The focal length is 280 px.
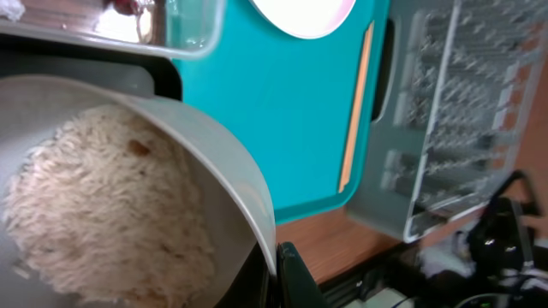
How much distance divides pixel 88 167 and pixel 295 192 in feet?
0.937

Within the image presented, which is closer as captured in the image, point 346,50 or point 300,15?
point 300,15

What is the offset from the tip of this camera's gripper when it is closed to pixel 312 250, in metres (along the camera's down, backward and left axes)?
(0.116, -0.343, -0.059)

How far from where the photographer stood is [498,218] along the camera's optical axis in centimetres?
35.3

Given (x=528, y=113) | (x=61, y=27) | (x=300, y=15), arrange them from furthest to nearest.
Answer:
(x=528, y=113) → (x=300, y=15) → (x=61, y=27)

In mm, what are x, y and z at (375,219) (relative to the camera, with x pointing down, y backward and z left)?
(100, -432, -157)

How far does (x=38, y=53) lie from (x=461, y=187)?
32.19 inches

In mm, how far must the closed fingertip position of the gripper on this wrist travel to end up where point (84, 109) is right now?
92

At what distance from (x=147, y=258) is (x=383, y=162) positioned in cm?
36.6

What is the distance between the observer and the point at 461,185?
69.0 centimetres

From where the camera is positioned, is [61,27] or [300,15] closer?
[61,27]

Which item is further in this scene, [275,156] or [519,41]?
[519,41]

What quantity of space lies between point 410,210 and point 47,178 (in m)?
0.402

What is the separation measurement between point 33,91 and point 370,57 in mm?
403

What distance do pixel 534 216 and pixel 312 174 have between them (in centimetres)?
32.4

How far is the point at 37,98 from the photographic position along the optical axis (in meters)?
0.092

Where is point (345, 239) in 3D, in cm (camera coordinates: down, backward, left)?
(14.8, -48.9, -12.4)

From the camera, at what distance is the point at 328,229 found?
1.482ft

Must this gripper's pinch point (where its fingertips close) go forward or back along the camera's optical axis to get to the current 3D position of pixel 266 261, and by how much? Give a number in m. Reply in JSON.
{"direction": "back", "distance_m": 0.025}

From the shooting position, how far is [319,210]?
15.73 inches

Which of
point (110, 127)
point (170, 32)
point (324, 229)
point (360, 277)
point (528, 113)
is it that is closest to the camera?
point (110, 127)

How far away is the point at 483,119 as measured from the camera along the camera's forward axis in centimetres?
67.1

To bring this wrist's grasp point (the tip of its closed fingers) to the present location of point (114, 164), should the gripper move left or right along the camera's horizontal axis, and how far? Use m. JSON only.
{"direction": "left", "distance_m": 0.068}

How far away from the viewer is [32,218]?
117 mm

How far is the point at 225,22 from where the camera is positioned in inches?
10.58

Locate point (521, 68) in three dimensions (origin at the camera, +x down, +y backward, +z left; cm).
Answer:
(-21.2, -67.0, -59.9)

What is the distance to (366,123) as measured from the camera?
0.425m
